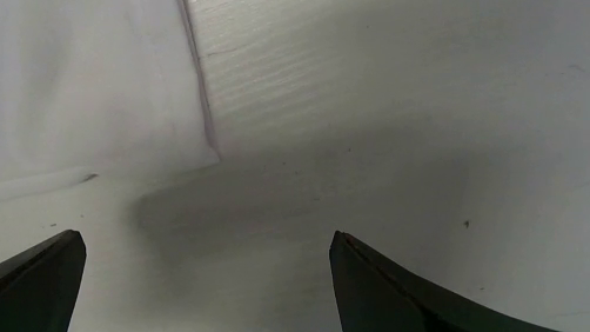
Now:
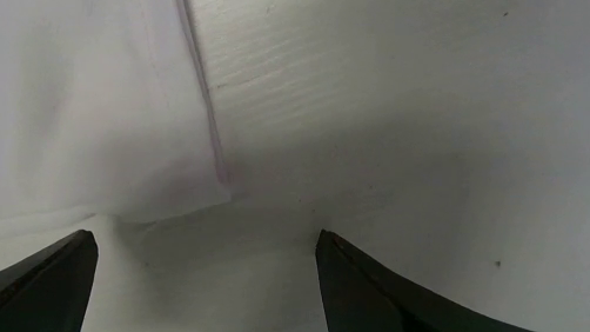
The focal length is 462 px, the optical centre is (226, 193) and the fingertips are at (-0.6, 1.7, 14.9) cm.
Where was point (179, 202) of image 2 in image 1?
[173, 165]
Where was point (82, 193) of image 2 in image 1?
[81, 155]
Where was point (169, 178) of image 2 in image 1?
[163, 144]
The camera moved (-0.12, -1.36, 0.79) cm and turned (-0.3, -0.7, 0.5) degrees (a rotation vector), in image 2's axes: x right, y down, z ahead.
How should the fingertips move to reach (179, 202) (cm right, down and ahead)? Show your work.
Match in image 1: (173, 165)
Lens distortion: small
With the camera's turn undone = (173, 165) rotated by (0.3, 0.7, -0.5) degrees = (178, 163)
Shift in y = 163 - 202 = -39 px
Pixels from centre = 163 - 193 = -30 px
Depth = (focal length · move down - pixels from centre · move ahead) / shift = (462 · (-1.36) - (-30) · 0.79) / (-39) = (-628.32 - (-23.7)) / (-39) = -604.62 / (-39) = 15.5 cm
Right of the camera = (x - centre x) · depth / focal length = (179 - 226) · 15.5 / 462 = -1.6 cm
Down from the camera = (y - centre y) · depth / focal length = (202 - 193) · 15.5 / 462 = 0.3 cm
Offset = (right, down, depth) - fingertips = (-1.6, 0.3, 15.5) - (-0.6, 1.7, 14.9) = (-1.0, -1.4, 0.6) cm
Between the fingers? maybe
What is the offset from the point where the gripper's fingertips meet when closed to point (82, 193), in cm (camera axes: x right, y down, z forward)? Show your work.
Match in image 1: (81, 155)
Lens distortion: small
With the camera's turn undone = (81, 155) rotated by (0.3, 0.7, -0.5) degrees = (87, 154)
Shift in y = 154 - 193 = -39 px
Pixels from centre = 154 - 193 = -39 px
Depth = (focal length · move down - pixels from centre · move ahead) / shift = (462 · (-1.36) - (-39) · 0.79) / (-39) = (-628.32 - (-30.81)) / (-39) = -597.51 / (-39) = 15.3 cm
Right of the camera = (x - centre x) · depth / focal length = (82 - 226) · 15.3 / 462 = -4.8 cm
Down from the camera = (y - centre y) · depth / focal length = (193 - 193) · 15.3 / 462 = 0.0 cm
Offset = (right, down, depth) - fingertips = (-4.8, 0.0, 15.3) - (-0.6, 1.7, 14.9) = (-4.2, -1.7, 0.4) cm
Between the fingers? maybe
